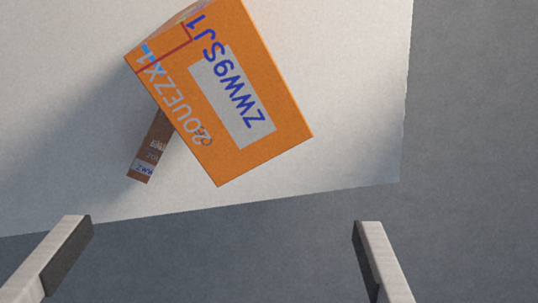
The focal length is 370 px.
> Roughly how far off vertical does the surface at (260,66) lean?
~90°.
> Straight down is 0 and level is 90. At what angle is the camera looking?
~26°.
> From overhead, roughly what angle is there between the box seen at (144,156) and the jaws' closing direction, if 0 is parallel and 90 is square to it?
~60°.
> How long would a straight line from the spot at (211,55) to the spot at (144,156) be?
~228 millimetres.
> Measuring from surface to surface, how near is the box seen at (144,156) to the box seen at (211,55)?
~50 millimetres.
